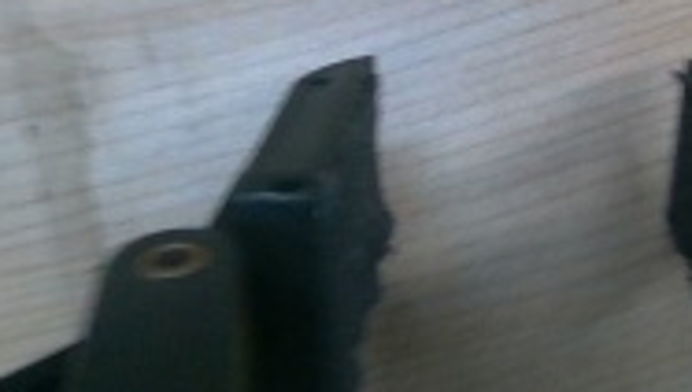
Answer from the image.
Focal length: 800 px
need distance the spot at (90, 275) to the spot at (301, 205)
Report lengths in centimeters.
5.7
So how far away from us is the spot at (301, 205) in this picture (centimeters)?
7.2
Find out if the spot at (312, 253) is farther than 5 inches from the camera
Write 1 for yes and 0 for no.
0
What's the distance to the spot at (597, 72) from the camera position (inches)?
4.4
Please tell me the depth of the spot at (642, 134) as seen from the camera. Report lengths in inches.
4.3
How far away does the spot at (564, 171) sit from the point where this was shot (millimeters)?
110
